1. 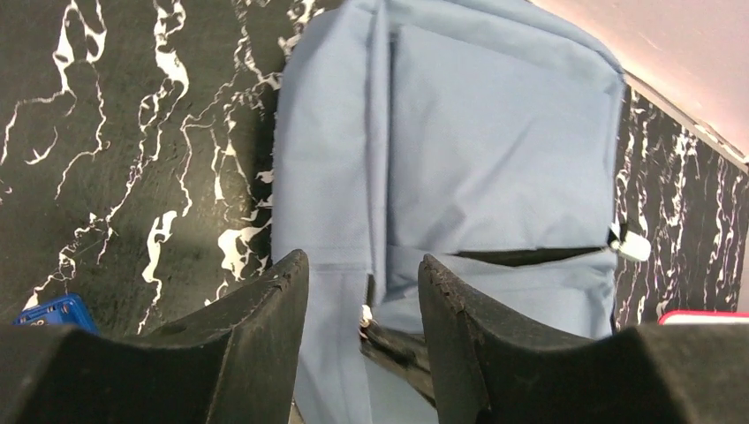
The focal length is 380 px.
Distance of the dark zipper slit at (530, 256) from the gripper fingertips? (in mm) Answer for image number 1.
Approx. 178mm.
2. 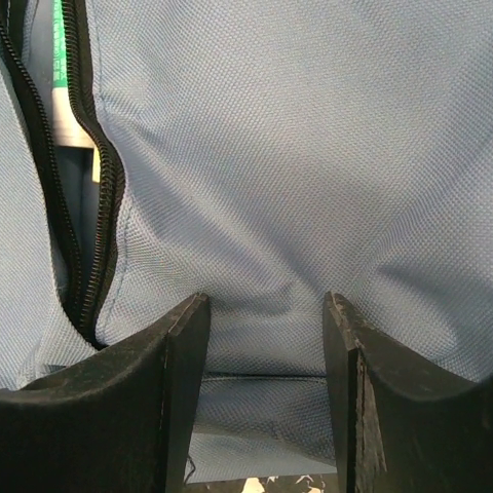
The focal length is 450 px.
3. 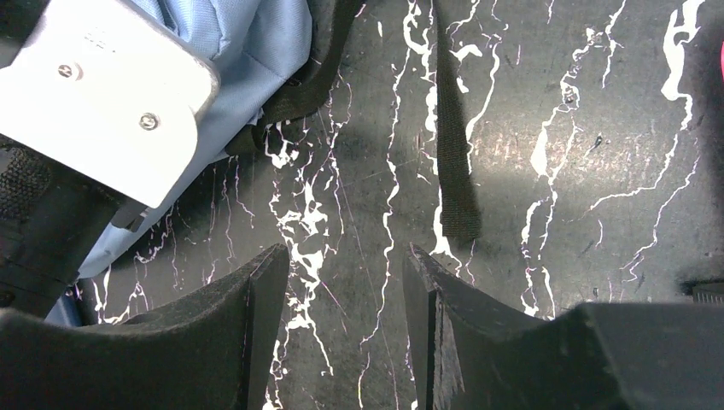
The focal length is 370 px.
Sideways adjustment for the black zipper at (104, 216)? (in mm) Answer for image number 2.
56mm left.
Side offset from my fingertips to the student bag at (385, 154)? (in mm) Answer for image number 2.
39mm right.
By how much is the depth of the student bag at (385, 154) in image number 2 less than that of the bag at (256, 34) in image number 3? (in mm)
94mm.
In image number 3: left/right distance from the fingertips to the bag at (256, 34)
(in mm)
57mm left.
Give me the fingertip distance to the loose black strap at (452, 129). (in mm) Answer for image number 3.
Approx. 130mm.
